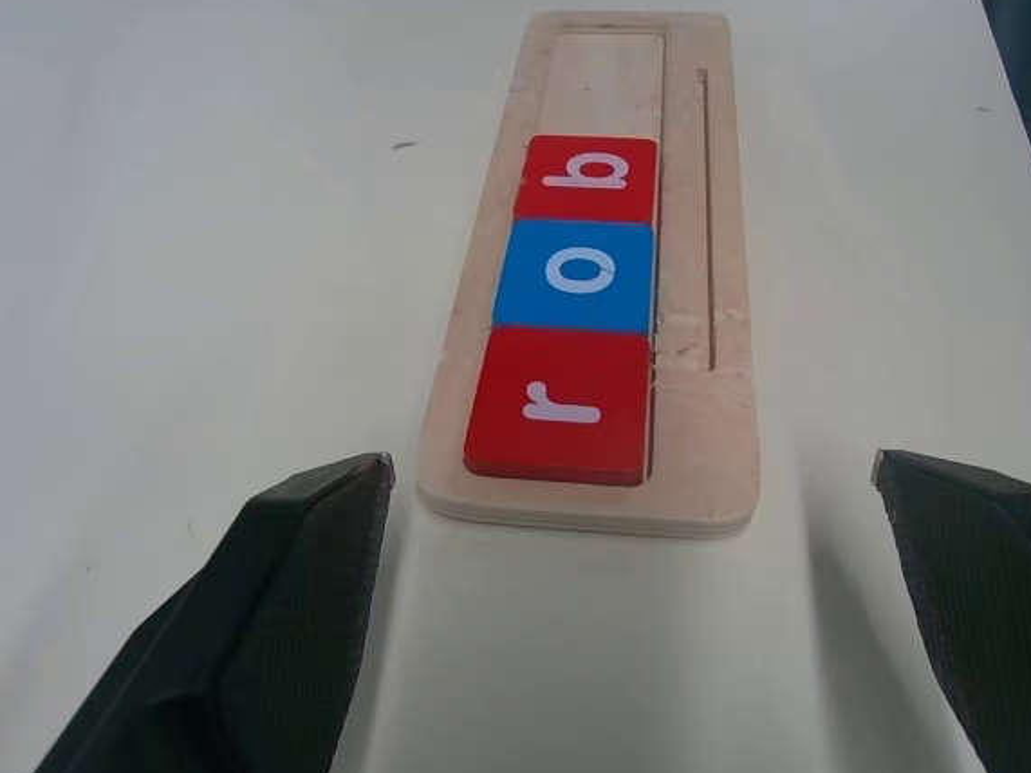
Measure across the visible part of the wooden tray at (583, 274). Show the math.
Actual size: about 5.8 cm
Edges: (463, 274), (746, 274)
Apparent size = 746 - 463 = 283 px
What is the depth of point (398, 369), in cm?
14.2
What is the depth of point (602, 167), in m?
0.160
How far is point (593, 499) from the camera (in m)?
0.117
